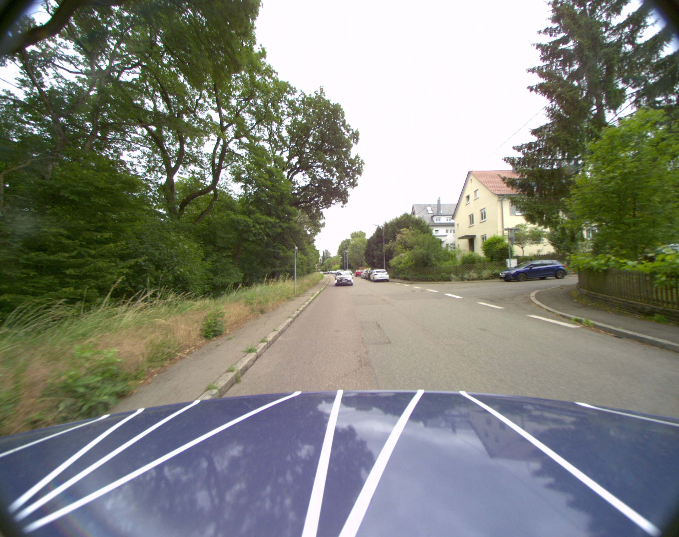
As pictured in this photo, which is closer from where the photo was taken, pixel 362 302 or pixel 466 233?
pixel 362 302

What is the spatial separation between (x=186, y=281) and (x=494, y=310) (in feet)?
39.9

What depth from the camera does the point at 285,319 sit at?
7.93 metres

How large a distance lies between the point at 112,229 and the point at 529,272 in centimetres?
2252

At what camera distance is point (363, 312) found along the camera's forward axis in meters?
9.10

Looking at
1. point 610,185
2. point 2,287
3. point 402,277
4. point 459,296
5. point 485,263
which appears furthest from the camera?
point 402,277

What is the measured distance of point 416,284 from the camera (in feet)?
72.3

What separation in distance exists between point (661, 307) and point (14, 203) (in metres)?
16.8

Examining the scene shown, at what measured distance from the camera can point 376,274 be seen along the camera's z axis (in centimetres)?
2628

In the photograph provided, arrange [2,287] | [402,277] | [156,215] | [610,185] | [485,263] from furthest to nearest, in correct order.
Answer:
1. [402,277]
2. [485,263]
3. [156,215]
4. [610,185]
5. [2,287]

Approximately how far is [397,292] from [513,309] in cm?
716

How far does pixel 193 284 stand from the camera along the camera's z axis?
1046cm

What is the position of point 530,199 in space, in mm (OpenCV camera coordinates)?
(9701, -3647, 12186)

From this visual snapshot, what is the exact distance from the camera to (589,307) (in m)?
7.94

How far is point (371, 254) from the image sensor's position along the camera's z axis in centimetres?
4072

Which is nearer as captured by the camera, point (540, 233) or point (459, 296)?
point (459, 296)

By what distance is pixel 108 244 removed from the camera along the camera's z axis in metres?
8.54

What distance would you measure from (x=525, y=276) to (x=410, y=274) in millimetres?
10266

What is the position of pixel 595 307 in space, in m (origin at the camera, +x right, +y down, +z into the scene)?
(8.16, 1.16, 7.64)

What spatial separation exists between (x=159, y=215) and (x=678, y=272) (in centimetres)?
2454

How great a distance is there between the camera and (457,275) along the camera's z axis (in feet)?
68.8

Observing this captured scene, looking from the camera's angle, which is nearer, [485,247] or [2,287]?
[2,287]

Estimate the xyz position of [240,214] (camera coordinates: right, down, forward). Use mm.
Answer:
(-7128, -4027, 17002)
